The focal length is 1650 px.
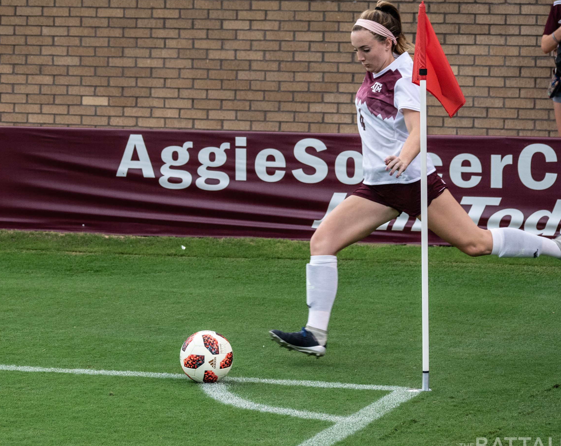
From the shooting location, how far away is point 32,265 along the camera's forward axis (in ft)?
53.1

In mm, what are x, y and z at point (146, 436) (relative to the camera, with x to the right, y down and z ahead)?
(-582, 930, 7209)

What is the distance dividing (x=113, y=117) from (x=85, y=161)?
4.47 meters

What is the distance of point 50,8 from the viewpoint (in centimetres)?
2194

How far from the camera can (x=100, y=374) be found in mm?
9176

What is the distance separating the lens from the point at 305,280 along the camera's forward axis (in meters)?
14.7

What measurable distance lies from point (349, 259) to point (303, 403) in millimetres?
8654

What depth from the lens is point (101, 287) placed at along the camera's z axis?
47.2ft

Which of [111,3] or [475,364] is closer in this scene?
[475,364]

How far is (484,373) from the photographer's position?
9357mm

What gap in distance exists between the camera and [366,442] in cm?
705

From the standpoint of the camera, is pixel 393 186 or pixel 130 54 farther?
pixel 130 54

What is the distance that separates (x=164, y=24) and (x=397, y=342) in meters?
11.5

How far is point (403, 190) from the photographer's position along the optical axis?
9549 mm

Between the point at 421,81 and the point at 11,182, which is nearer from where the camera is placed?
the point at 421,81

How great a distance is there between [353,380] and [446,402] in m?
0.99

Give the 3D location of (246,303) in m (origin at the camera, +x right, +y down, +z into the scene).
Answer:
(-0.27, 0.65, 13.19)

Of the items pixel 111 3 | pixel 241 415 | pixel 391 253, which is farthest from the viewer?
pixel 111 3

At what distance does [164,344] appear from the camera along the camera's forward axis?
34.8 ft

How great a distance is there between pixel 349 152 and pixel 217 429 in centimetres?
971

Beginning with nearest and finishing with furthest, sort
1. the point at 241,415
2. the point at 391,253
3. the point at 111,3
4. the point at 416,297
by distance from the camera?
the point at 241,415, the point at 416,297, the point at 391,253, the point at 111,3

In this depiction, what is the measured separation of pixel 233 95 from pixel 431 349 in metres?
11.5

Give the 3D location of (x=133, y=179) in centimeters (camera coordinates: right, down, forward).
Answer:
(-157, -46, 1759)
